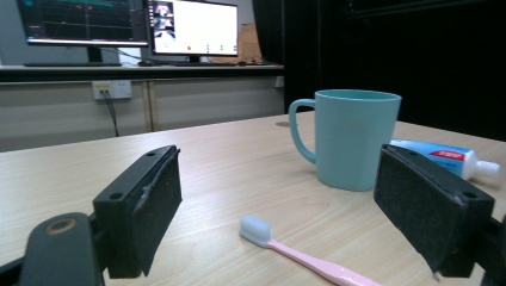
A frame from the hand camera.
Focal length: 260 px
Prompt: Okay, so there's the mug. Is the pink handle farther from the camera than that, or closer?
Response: closer

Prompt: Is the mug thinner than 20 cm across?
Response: yep

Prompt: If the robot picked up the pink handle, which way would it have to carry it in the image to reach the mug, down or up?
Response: up

